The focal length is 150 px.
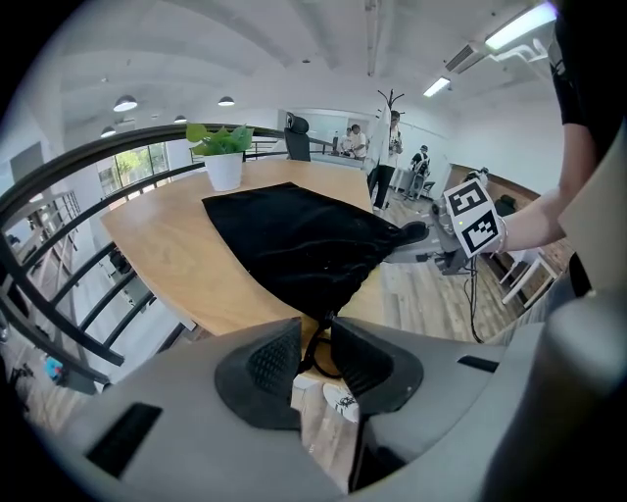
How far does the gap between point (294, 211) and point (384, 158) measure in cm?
171.6

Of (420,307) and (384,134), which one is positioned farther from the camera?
(384,134)

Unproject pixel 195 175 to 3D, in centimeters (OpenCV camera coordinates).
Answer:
(-55.4, -33.7, 53.9)

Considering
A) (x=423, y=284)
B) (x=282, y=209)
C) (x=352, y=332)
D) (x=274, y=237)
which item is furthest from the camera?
(x=423, y=284)

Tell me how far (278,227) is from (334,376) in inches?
7.38

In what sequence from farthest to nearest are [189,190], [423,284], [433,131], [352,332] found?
1. [433,131]
2. [423,284]
3. [189,190]
4. [352,332]

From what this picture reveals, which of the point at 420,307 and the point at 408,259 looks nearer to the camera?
the point at 408,259

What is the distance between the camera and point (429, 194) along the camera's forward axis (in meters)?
4.198

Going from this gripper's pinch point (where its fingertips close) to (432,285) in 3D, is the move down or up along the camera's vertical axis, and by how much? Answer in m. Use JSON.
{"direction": "down", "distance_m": 0.334}

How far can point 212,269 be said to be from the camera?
14.4 centimetres

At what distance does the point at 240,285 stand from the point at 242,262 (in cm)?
3.0

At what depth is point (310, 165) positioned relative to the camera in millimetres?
899

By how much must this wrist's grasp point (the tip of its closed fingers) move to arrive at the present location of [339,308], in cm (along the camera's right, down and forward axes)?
(1.5, 0.4, 2.2)

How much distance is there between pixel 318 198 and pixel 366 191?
23.9 centimetres

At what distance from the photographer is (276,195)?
323 millimetres

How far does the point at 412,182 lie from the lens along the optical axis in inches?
149.05

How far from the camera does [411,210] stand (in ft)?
10.055

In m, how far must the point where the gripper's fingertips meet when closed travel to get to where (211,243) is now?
0.172

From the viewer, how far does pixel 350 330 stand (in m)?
0.080

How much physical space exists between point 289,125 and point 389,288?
1.665 m

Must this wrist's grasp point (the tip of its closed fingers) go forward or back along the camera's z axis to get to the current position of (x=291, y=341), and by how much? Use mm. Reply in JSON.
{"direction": "back", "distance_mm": 27}

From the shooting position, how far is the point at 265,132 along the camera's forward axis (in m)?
1.096

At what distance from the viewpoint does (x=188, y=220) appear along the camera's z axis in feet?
0.723

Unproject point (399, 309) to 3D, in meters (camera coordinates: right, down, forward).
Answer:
(0.665, 0.488, 1.027)

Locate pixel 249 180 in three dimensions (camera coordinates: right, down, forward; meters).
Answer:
(-0.217, -0.221, 0.445)

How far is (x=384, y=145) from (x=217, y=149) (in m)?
1.707

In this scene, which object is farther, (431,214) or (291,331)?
(431,214)
